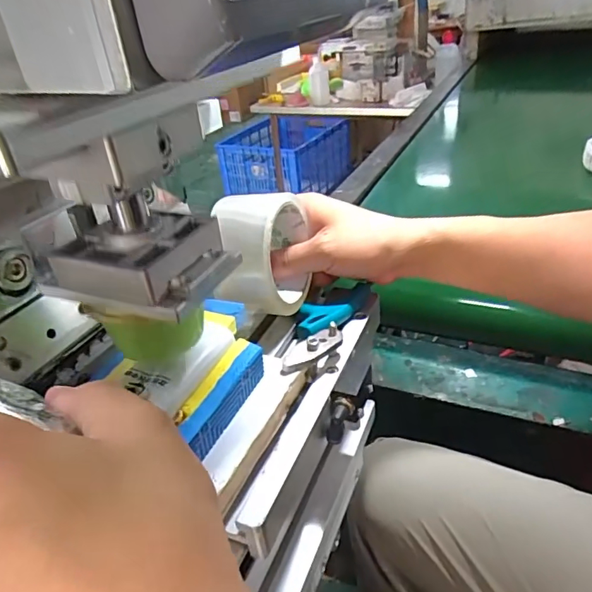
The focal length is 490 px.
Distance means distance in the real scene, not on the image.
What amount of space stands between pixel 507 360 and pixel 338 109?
1.296 meters

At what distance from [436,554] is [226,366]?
0.921ft

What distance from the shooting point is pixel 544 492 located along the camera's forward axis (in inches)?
17.68

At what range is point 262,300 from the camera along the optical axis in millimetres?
369

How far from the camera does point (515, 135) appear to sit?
1745 mm

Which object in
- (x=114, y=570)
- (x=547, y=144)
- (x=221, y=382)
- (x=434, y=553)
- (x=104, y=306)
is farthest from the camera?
(x=547, y=144)

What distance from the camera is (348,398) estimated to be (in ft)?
1.120

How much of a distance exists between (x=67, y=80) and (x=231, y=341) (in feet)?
0.651

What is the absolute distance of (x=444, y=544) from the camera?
1.405 feet

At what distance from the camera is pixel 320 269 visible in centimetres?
40.0

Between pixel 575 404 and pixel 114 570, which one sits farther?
pixel 575 404

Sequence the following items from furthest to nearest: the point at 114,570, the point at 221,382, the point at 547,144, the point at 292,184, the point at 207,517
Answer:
the point at 292,184 > the point at 547,144 > the point at 221,382 > the point at 207,517 > the point at 114,570

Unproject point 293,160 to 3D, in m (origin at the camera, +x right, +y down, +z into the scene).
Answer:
(-0.012, -0.641, 2.324)

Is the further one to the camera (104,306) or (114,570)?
(104,306)

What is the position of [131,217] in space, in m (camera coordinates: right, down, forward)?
(-0.080, -0.038, 0.239)

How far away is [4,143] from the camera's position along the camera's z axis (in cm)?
15.2

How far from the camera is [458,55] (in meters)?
1.771

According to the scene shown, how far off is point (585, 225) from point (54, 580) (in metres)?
0.418

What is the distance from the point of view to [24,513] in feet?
0.438

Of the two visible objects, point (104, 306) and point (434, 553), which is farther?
point (434, 553)

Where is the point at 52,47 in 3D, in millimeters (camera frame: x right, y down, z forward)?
(-72, -73, 145)

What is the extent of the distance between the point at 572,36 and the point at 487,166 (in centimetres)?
51.6

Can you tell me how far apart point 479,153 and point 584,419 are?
4.493 feet
